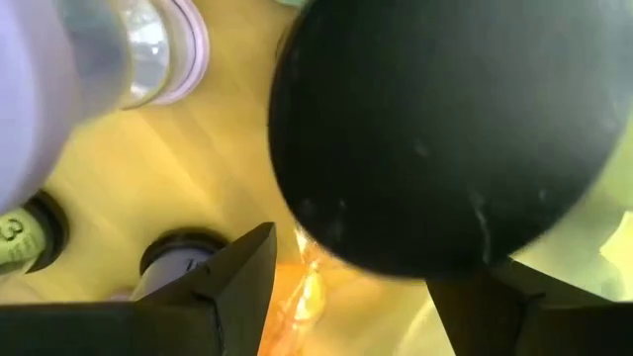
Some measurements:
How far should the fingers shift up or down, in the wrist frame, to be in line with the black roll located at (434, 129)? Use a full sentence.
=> In the wrist view, the vertical jog that puts the tool tip in line with the black roll located at (434, 129) is 46mm up.
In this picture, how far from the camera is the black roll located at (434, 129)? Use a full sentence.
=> Relative to the camera, the black roll located at (434, 129) sits at a depth of 45mm.
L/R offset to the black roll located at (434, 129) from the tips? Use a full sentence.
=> The off-center distance of the black roll located at (434, 129) from the gripper centerline is 6mm to the right.
